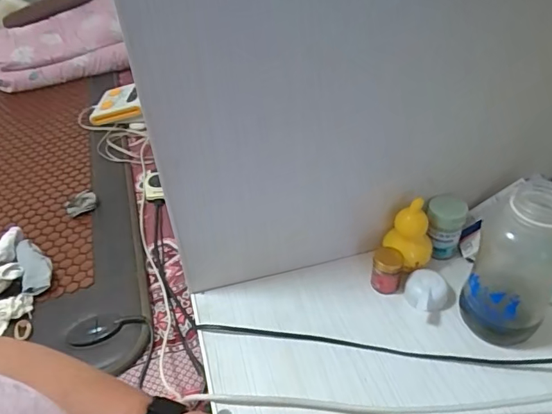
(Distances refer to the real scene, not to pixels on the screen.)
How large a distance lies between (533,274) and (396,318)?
0.172 meters

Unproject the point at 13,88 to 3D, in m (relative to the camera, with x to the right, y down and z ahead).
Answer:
(-0.985, -0.445, 1.746)

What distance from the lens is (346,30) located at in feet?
1.512

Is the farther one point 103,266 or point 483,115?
point 103,266

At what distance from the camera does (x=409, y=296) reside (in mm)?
611

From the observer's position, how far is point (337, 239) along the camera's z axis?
0.687 meters

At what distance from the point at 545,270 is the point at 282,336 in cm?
30.3

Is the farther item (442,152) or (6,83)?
(6,83)

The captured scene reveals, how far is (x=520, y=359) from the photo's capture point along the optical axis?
54.8 centimetres

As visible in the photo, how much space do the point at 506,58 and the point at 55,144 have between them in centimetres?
136.7

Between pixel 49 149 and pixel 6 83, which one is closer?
pixel 49 149

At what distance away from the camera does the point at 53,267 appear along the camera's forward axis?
3.640ft

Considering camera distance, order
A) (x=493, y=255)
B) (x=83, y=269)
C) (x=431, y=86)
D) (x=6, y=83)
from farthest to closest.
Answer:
1. (x=6, y=83)
2. (x=83, y=269)
3. (x=431, y=86)
4. (x=493, y=255)

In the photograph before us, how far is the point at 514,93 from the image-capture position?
0.623m

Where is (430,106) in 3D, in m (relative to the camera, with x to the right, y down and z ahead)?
(0.193, -0.125, 0.598)

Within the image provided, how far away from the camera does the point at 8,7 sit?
1.947m

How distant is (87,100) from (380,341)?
1.616 metres

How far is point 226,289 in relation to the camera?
2.167ft

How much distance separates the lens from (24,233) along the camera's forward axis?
120.9cm

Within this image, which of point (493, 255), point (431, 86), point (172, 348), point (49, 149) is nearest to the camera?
point (493, 255)

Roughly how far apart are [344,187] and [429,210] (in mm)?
120

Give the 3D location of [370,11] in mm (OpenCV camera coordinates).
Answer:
(90, -188, 458)

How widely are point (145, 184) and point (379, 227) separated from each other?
0.829 m
